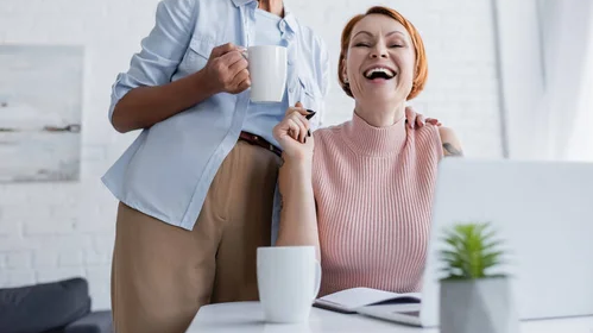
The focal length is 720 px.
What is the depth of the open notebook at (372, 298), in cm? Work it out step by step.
Endpoints: (321, 307), (418, 292)
True size ≈ 14.2 cm
Size in the image = √((418 − 321)² + (307 − 292)²) = 98 px
Distance from the camera = focal length × true size ÷ size in the image = 720 × 14.2 ÷ 98 = 104.3 cm
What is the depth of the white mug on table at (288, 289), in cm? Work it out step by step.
Endpoints: (288, 246), (288, 323)
True size ≈ 9.5 cm
Size in the image = 323 − 246 = 77 px
Distance from the camera = focal length × true size ÷ size in the image = 720 × 9.5 ÷ 77 = 88.8 cm
